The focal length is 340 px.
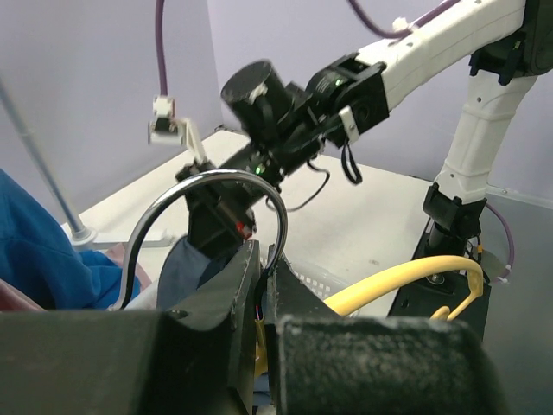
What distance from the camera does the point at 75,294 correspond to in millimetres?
475

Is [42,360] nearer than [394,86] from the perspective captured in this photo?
Yes

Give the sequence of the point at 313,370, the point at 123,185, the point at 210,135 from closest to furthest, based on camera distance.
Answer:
the point at 313,370 → the point at 123,185 → the point at 210,135

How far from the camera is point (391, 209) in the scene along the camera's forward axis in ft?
2.506

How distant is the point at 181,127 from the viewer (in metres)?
0.347

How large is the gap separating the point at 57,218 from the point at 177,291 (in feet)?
1.911

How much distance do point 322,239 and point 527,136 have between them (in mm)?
493

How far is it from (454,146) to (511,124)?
1.077 ft

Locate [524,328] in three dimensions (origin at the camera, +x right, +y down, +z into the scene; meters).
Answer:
(0.383, 0.181, 0.516)

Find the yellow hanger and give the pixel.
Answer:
[397, 281]

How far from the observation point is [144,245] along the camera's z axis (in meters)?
0.687

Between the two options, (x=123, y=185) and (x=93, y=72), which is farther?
(x=123, y=185)

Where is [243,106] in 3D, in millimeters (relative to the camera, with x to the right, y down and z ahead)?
(-28, -94, 305)

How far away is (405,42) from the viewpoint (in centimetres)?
34.9

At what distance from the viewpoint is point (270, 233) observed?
71.6 centimetres

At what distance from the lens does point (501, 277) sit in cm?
59.5

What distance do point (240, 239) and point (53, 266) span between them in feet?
0.829

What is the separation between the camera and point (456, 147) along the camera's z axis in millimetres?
505
